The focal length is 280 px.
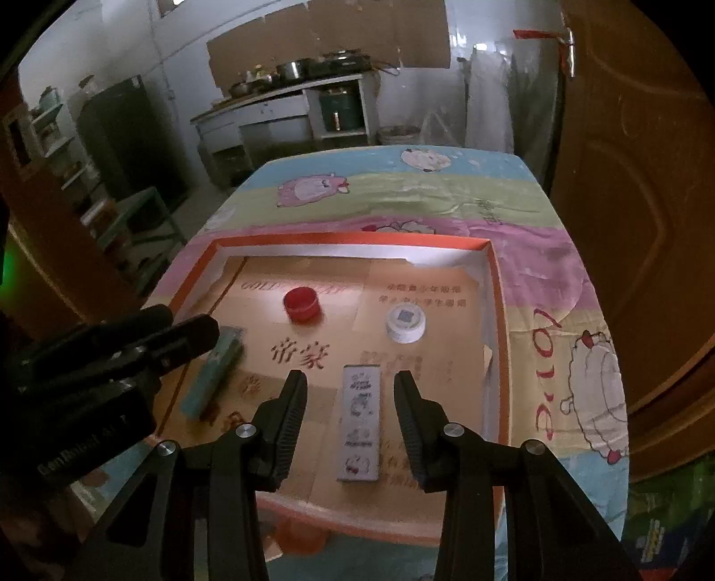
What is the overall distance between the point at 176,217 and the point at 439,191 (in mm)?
2414

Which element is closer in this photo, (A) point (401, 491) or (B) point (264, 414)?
(B) point (264, 414)

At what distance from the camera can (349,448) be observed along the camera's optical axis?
0.498ft

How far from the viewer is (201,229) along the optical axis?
386 millimetres

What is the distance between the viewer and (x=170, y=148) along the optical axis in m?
1.898

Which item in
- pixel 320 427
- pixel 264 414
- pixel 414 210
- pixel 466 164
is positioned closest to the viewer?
pixel 264 414

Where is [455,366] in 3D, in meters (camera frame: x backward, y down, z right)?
(-0.182, 0.042, 0.072)

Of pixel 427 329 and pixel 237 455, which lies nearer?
pixel 237 455

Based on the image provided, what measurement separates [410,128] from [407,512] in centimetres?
197.4

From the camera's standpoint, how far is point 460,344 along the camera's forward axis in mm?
191

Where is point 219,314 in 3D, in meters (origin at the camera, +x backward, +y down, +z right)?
(-0.252, 0.008, -0.132)

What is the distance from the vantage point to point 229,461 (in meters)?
0.062

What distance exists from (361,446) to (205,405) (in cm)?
12.9

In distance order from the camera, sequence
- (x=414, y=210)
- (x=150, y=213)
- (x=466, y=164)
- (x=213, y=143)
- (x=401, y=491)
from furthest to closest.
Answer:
(x=150, y=213), (x=213, y=143), (x=466, y=164), (x=414, y=210), (x=401, y=491)

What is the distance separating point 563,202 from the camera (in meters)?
0.686

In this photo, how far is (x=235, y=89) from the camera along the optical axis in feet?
4.110

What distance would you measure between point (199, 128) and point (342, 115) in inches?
40.01

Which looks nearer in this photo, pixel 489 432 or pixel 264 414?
pixel 264 414

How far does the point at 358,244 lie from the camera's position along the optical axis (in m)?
0.253

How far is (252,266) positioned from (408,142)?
1.515 metres

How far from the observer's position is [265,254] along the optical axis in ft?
0.955

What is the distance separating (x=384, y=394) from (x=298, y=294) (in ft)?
0.364

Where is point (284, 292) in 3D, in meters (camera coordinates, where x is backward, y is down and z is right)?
(-0.256, -0.013, -0.064)
